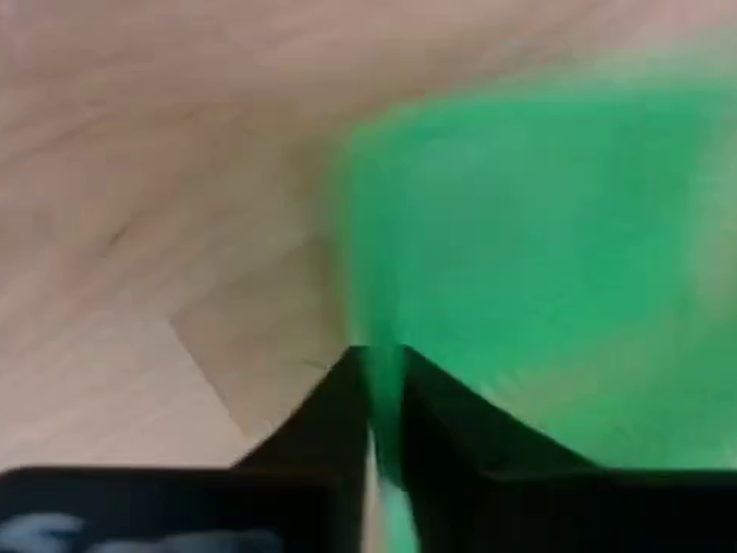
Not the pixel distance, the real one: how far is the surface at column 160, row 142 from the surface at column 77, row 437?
7.5 centimeters
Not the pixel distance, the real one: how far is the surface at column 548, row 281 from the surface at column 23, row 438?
15.8 centimeters
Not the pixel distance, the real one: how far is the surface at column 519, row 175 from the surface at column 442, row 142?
3.0 centimeters
